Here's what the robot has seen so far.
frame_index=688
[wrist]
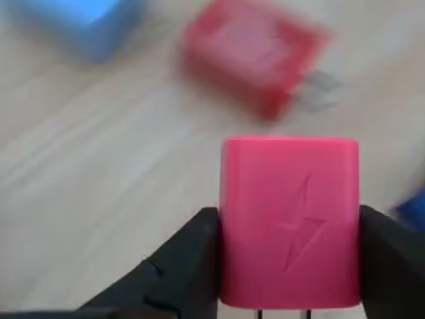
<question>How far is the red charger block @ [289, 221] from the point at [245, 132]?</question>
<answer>roughly 10.7cm</answer>
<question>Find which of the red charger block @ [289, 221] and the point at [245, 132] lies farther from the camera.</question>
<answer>the point at [245, 132]</answer>
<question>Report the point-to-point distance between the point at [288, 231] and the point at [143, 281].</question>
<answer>roughly 3.4cm</answer>
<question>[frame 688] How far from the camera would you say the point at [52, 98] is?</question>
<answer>roughly 18.4cm</answer>
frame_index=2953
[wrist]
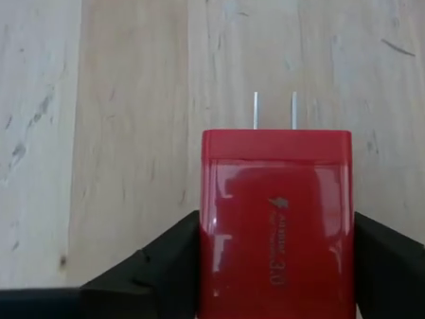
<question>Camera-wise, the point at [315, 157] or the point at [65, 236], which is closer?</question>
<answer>the point at [315, 157]</answer>
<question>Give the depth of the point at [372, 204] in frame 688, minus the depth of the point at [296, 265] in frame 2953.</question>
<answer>10.7cm</answer>
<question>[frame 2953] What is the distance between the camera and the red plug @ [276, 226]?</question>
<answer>roughly 8.4cm</answer>
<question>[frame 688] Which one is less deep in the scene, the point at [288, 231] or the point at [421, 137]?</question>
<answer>the point at [288, 231]</answer>
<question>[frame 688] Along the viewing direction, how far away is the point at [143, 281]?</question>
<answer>roughly 6.9cm</answer>
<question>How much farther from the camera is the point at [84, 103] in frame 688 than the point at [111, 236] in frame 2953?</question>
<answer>7.4cm</answer>
